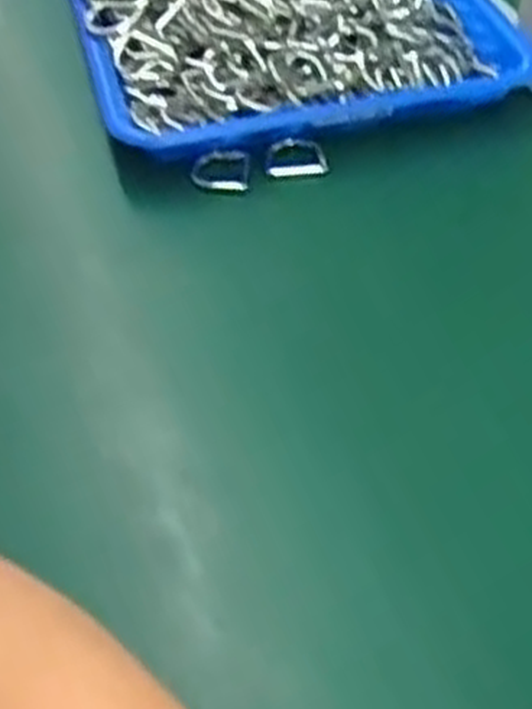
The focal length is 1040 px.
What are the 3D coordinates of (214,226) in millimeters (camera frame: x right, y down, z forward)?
(-28, -72, 584)

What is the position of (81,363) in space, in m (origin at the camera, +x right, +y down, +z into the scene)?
(-0.105, 0.005, 0.611)

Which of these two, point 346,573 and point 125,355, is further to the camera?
point 346,573

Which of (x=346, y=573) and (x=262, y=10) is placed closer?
(x=262, y=10)

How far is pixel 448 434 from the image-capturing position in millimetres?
649

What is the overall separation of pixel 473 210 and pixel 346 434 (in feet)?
0.523

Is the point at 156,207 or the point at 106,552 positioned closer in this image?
the point at 156,207

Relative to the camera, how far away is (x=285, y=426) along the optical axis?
634mm

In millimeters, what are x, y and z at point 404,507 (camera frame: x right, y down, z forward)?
(88, 97, 662)

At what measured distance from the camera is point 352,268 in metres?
0.599

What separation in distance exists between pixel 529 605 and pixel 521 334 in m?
0.186

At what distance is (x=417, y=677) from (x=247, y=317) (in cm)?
27.1

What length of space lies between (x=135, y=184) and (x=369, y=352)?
0.554 ft

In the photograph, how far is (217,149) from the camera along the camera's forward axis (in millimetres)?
563

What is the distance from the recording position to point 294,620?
676 millimetres

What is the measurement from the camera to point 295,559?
0.664 metres

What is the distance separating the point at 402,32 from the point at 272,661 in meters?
0.401

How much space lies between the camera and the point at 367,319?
2.021ft

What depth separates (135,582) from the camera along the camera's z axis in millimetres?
660

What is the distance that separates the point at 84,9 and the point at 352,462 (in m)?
0.321

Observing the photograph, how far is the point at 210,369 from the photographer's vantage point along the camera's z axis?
61.3 centimetres
